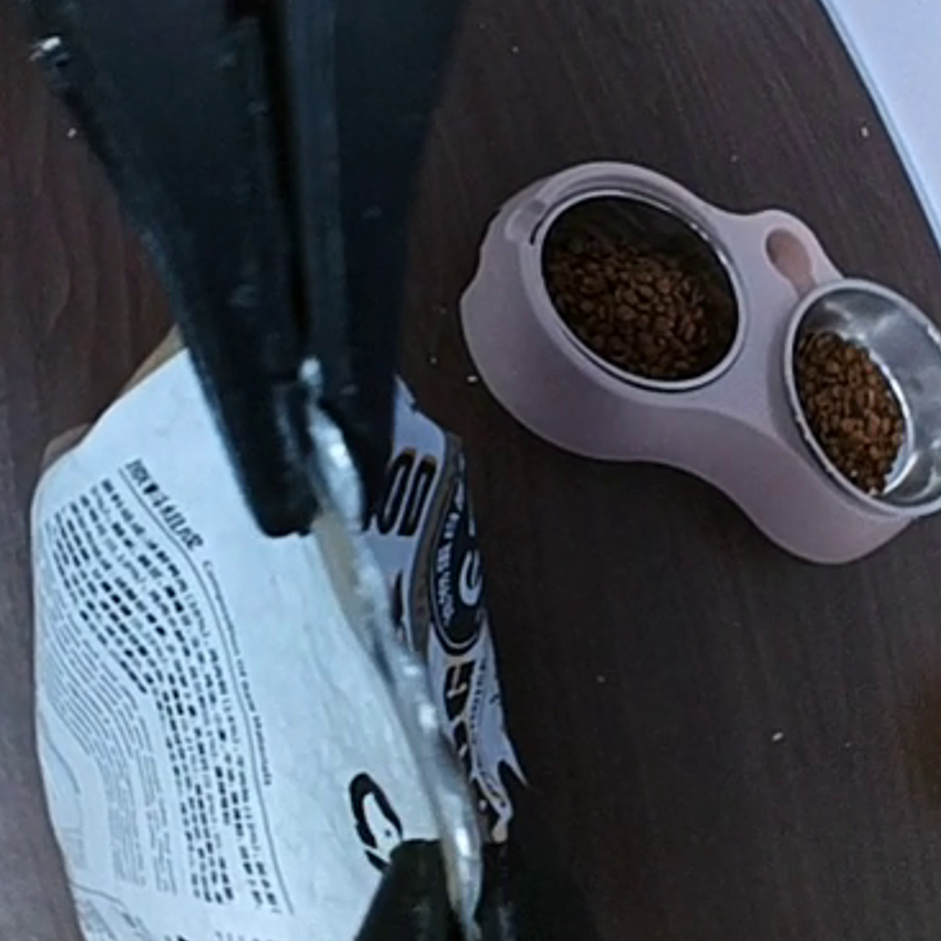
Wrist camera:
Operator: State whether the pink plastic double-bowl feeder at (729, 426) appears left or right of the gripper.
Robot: I'm going with right.
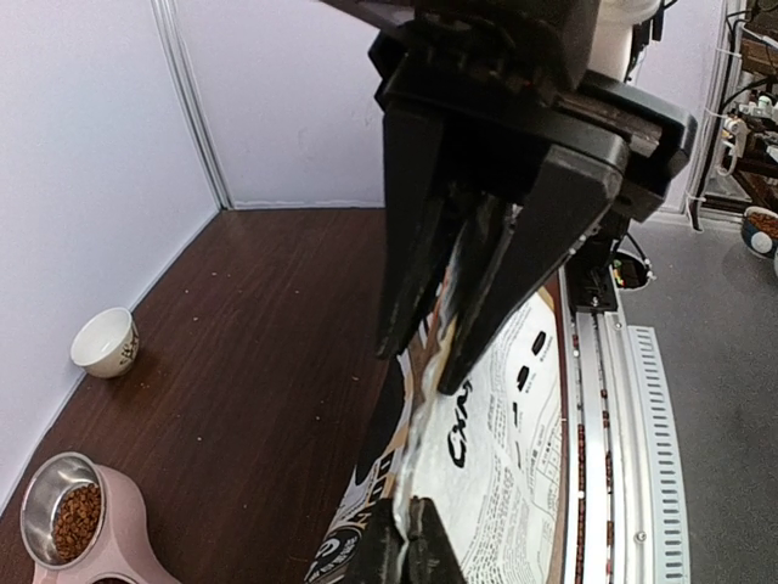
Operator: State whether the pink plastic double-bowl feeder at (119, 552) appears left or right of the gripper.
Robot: I'm going with left.
